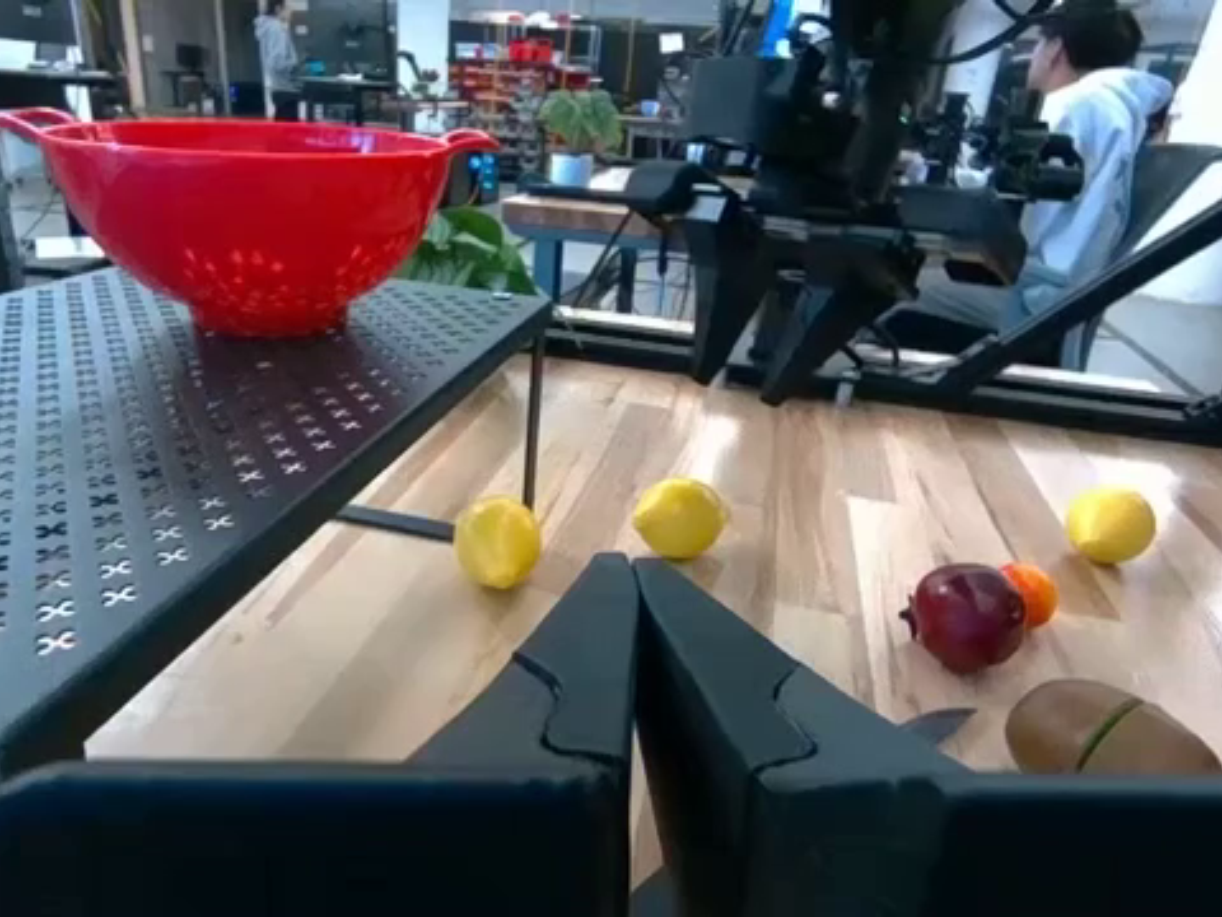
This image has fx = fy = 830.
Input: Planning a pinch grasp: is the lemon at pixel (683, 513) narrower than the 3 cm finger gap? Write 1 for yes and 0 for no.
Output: 0
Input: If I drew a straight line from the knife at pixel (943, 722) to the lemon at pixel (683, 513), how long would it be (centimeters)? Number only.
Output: 16.4
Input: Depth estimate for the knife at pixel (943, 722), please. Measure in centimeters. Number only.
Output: 34.2
